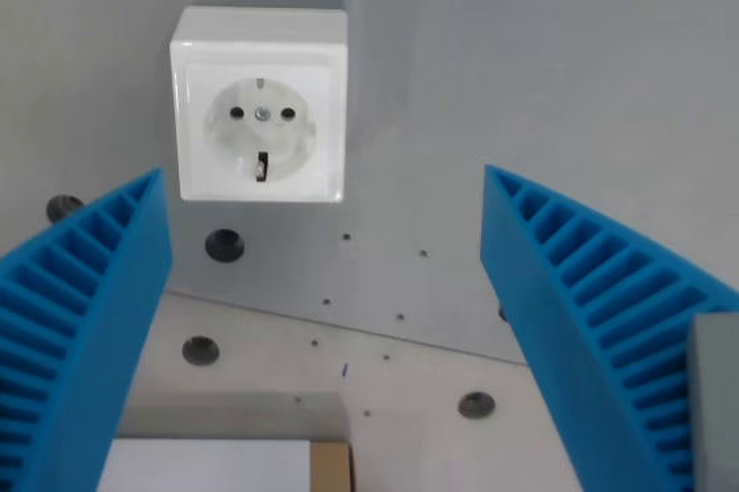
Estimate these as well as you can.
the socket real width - 6.0 cm
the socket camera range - 27.2 cm
